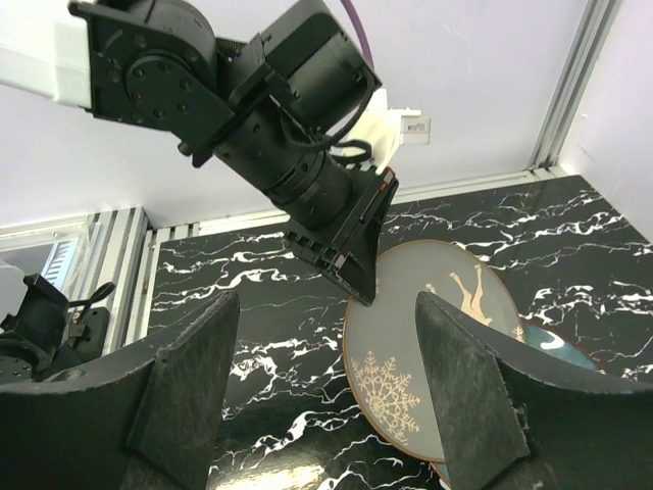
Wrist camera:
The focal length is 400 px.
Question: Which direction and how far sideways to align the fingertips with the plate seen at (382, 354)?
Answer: right by 5.1 centimetres

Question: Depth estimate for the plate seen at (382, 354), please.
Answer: 37.7 centimetres

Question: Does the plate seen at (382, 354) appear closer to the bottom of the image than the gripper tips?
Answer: yes

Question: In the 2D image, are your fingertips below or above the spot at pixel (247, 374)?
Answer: above

